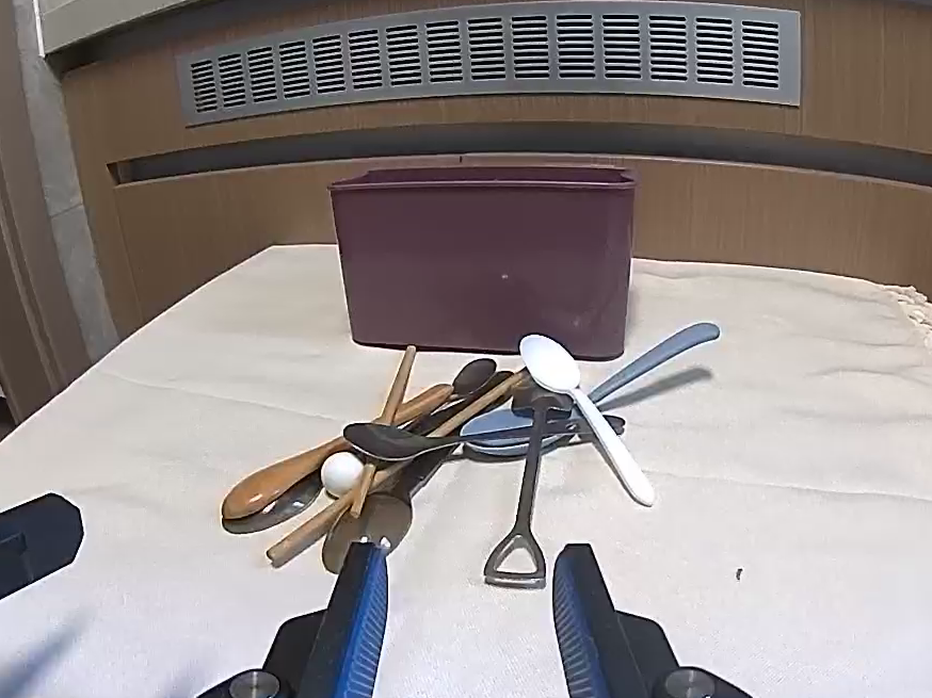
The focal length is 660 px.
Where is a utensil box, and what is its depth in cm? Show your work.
Position in the image: (473, 259)
Endpoints: (339, 253), (630, 264)
Size in the image = sqrt((630 - 339)**2 + (264 - 253)**2) = 291 px
True size ~ 17.7 cm
Distance = focal length * true size / size in the image = 660 * 17.7 / 291 = 40.1 cm
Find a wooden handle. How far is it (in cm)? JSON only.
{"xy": [272, 481], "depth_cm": 29.6}
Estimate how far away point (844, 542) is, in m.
0.242
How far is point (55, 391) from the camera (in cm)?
70.7
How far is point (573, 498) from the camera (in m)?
0.289
